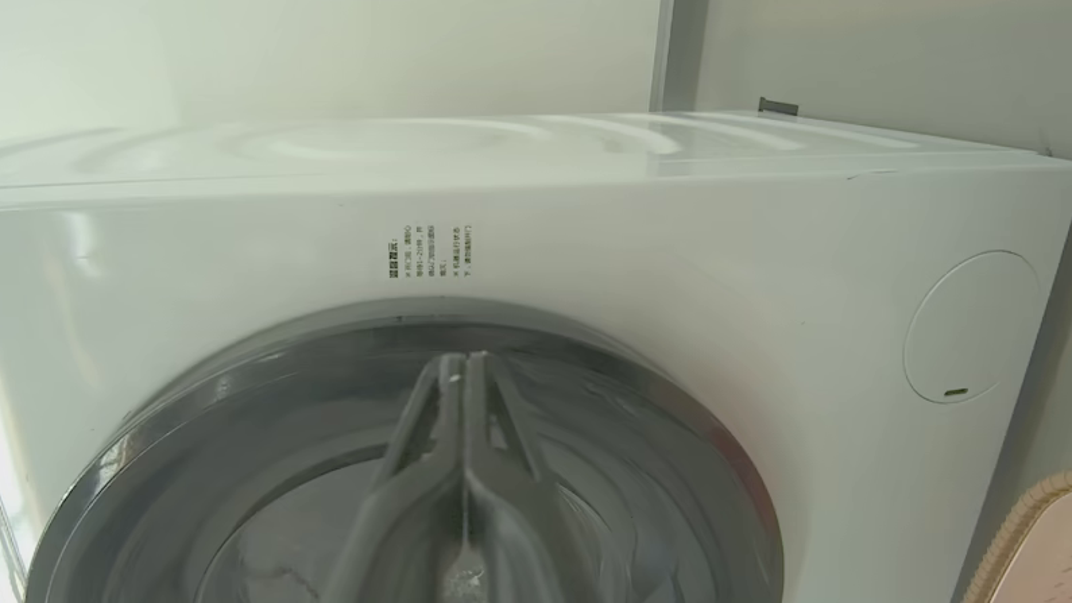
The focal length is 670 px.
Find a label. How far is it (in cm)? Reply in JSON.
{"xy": [430, 250], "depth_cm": 38.9}
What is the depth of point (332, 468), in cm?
42.3
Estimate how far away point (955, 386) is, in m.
0.471
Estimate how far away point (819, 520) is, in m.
0.497
